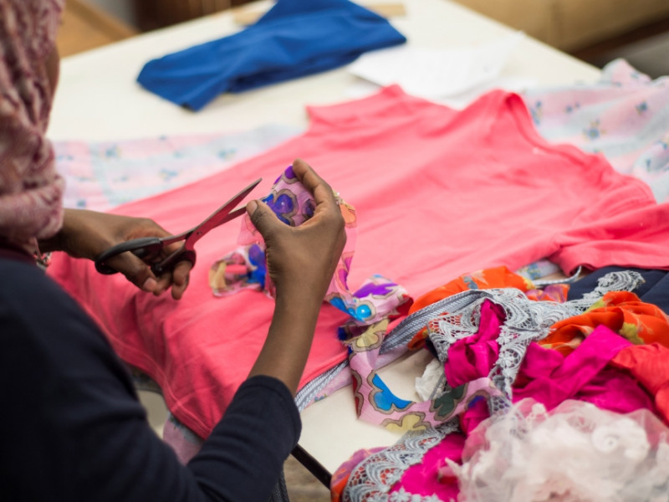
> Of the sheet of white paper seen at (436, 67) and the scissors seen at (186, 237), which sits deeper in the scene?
the sheet of white paper
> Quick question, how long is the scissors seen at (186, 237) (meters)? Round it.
~0.2 m
